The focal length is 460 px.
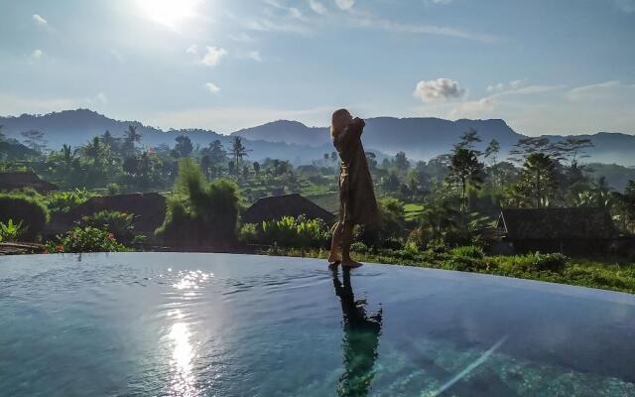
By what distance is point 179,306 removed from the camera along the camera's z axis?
5.75 metres

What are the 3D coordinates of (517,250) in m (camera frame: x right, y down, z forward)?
(17.56, 4.57, 40.16)

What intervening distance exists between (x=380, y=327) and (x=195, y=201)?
26.4 metres

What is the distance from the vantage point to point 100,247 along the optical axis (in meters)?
14.0

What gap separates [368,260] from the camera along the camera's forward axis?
15.0 meters

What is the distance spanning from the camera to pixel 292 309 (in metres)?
5.71

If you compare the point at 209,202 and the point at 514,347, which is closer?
the point at 514,347

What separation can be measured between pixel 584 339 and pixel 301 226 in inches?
785

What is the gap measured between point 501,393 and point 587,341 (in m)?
1.93

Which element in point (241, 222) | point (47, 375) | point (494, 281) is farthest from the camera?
point (241, 222)

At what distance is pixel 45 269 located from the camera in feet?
28.0

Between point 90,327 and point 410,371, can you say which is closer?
point 410,371

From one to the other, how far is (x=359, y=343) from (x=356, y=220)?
4.00m

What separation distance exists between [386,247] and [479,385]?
54.8 feet

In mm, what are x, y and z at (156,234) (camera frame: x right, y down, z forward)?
(-10698, 2403, 30344)

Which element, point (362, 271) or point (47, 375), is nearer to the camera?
point (47, 375)

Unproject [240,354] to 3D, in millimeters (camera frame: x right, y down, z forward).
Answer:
(-690, 1402, 4102)

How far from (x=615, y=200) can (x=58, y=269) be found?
6689cm

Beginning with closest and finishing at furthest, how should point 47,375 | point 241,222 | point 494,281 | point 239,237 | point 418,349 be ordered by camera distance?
point 47,375 → point 418,349 → point 494,281 → point 239,237 → point 241,222

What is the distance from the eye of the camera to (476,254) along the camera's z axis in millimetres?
18766

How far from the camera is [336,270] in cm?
852

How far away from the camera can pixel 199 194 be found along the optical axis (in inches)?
1187

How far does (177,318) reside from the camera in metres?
5.21
